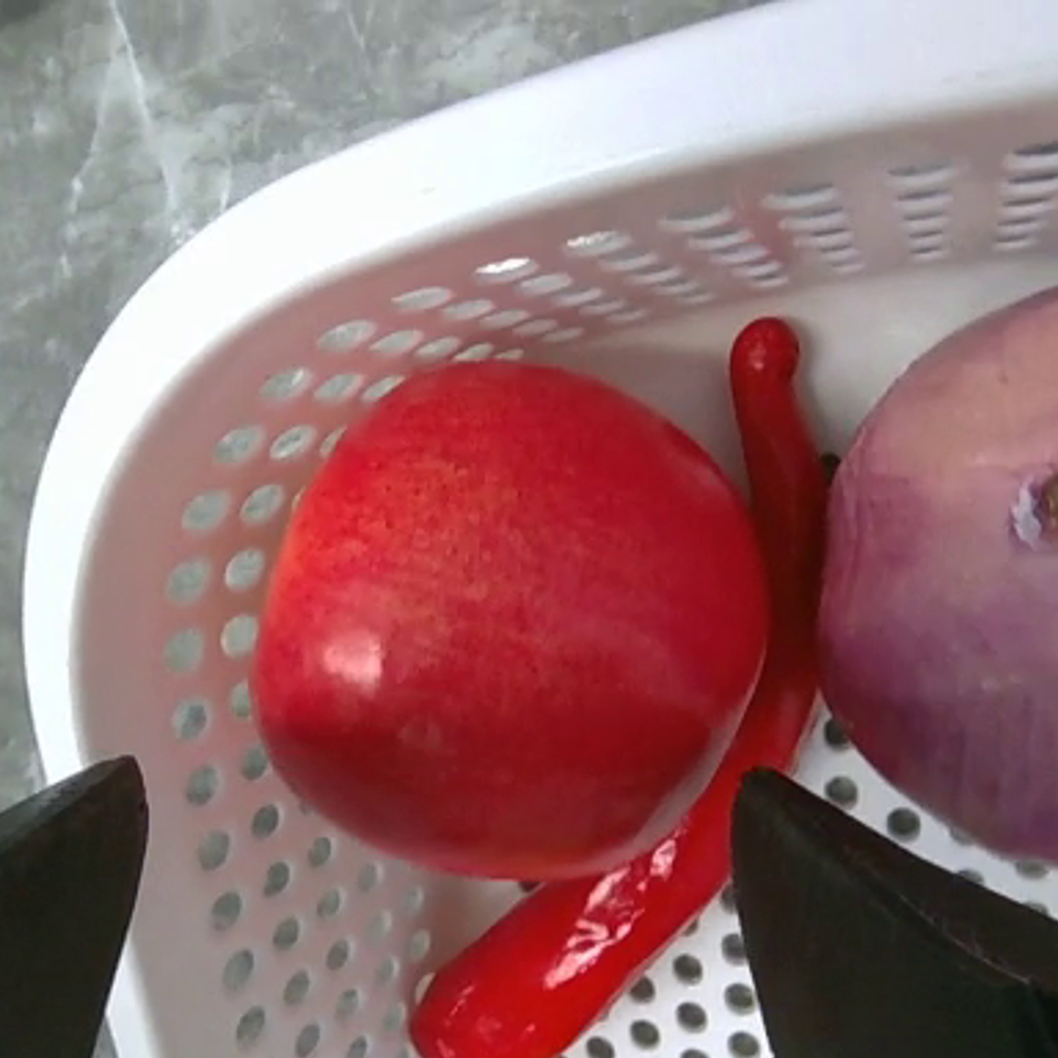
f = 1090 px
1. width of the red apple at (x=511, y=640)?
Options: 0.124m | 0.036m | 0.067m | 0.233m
0.067m
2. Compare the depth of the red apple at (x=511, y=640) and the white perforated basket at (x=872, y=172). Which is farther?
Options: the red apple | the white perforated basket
the red apple
